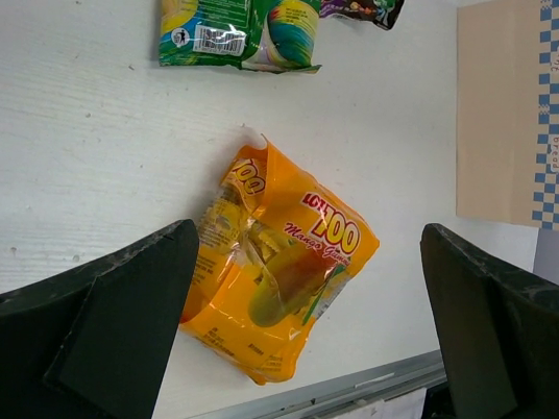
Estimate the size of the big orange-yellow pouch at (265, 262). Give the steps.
Physical size: about 13.9 cm
Edges: (211, 346), (318, 183)
Size in the image = sqrt((318 - 211)^2 + (346 - 183)^2) = 195 px
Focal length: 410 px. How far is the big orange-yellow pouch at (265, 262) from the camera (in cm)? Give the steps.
Depth = focal length * physical size / size in the image = 410 * 13.9 / 195 = 29.2 cm
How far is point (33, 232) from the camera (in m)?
0.250
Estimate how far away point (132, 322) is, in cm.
10.2
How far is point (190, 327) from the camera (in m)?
0.265
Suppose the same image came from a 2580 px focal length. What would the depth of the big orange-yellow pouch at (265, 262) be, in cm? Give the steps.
Depth = focal length * physical size / size in the image = 2580 * 13.9 / 195 = 183.9 cm
